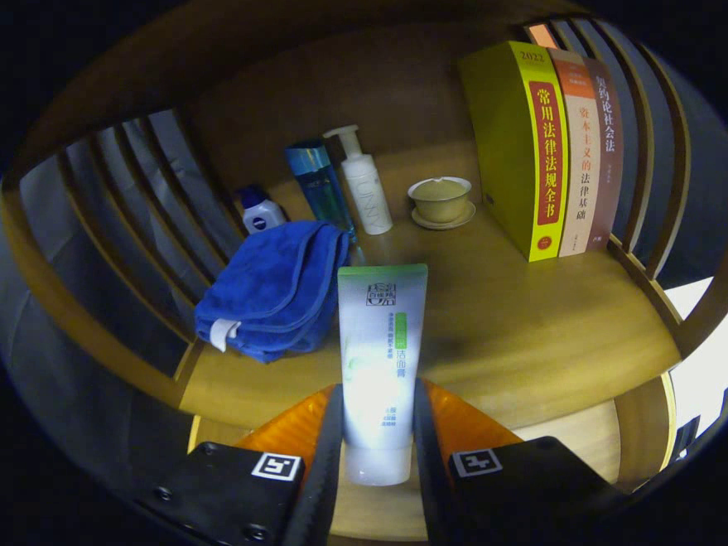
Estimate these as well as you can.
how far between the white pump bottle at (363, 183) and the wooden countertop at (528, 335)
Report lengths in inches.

11.4 inches

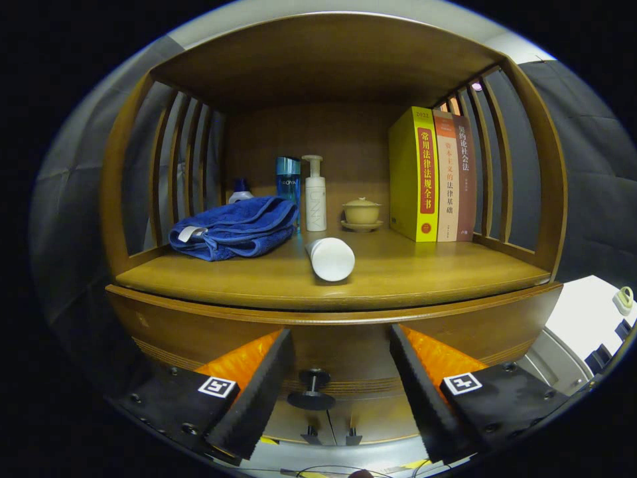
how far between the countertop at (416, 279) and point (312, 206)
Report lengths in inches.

12.5 inches

